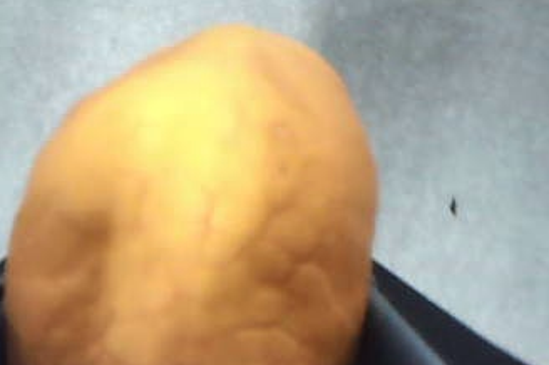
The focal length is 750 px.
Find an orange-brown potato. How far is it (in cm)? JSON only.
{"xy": [191, 262], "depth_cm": 8.8}
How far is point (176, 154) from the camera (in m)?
0.09
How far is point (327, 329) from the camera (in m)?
0.10
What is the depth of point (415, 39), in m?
0.28
